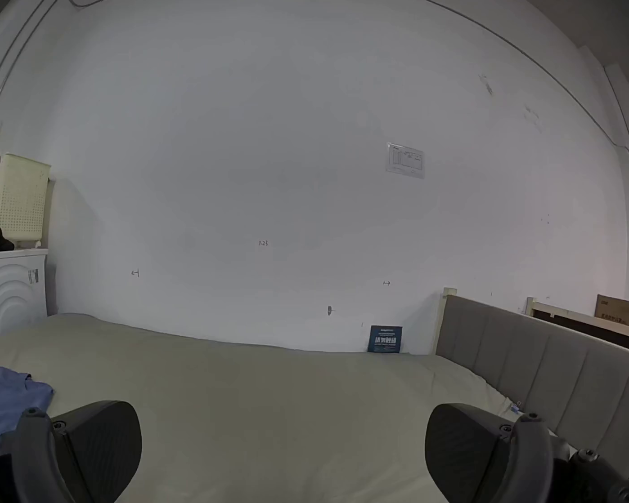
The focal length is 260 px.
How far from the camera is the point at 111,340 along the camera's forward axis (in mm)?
782

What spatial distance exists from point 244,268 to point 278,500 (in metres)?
0.959

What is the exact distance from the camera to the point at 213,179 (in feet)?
3.699

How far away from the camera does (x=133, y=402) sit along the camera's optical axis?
0.463m

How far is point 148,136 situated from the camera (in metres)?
1.076

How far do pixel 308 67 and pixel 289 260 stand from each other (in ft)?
3.494

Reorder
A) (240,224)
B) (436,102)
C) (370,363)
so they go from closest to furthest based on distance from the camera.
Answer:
(370,363), (240,224), (436,102)

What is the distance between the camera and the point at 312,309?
118.6cm

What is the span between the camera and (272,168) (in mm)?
1167

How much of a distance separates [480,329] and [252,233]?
1.082 m

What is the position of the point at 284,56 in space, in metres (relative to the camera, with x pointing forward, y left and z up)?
(1.170, 0.133, 1.097)

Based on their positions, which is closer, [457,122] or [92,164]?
[92,164]

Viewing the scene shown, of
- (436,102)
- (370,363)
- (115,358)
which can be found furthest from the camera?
(436,102)

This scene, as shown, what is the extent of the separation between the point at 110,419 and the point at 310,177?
120.9cm

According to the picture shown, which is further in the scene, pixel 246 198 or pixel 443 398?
pixel 246 198

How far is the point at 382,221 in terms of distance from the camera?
123.9 cm

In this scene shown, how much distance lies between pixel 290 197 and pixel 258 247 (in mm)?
281

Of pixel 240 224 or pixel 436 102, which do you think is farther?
pixel 436 102

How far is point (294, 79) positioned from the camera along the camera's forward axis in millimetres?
1180

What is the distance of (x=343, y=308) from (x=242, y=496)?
0.967m

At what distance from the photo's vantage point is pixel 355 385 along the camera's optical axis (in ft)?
2.592

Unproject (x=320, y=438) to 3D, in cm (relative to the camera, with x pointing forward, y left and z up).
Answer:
(49.0, -2.5, -43.3)

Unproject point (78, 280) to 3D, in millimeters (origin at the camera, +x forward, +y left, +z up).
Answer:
(1005, 1305, -123)
